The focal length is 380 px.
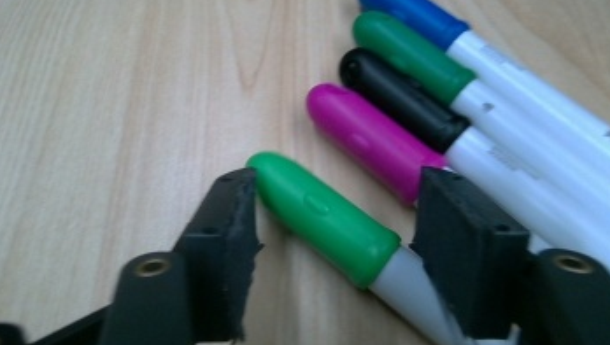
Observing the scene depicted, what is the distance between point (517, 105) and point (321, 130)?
0.208 feet

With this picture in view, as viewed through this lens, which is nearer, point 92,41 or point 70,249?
point 70,249

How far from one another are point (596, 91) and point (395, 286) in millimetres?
113

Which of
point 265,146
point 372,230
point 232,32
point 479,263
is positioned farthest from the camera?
point 232,32

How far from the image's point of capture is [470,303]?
0.223 ft

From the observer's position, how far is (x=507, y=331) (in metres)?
0.069

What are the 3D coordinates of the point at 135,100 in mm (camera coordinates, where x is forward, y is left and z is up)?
(133, 59, 25)

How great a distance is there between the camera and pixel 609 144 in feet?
0.369

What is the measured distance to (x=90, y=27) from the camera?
5.86 inches

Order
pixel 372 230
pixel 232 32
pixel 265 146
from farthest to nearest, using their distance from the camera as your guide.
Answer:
pixel 232 32, pixel 265 146, pixel 372 230

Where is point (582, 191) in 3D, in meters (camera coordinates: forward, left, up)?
(0.107, -0.079, -0.005)

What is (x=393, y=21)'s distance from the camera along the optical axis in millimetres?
132

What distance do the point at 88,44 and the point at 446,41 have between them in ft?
0.435

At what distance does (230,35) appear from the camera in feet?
0.486

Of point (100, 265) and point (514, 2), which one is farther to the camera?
point (514, 2)

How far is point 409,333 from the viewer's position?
101 mm

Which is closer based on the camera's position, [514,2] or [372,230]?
[372,230]

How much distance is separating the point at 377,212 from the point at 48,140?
0.359 feet

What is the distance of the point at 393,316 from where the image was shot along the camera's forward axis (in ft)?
0.337

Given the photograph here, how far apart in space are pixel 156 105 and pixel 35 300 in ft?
0.225

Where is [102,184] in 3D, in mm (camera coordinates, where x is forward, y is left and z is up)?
(118, 63, -4)

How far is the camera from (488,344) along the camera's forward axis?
7.7cm

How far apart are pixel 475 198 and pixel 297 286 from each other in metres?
0.054
